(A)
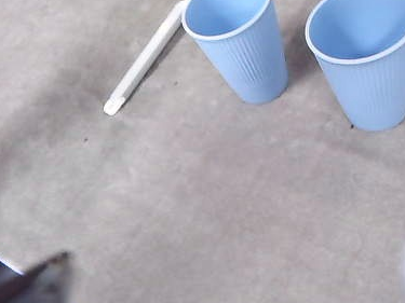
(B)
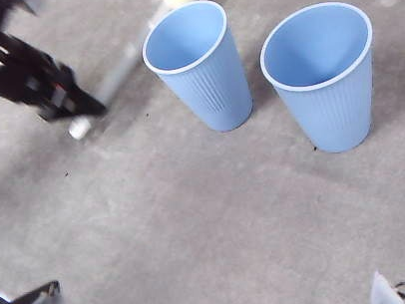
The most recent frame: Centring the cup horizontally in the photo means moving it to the left.
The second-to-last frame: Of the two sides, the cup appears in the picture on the right.
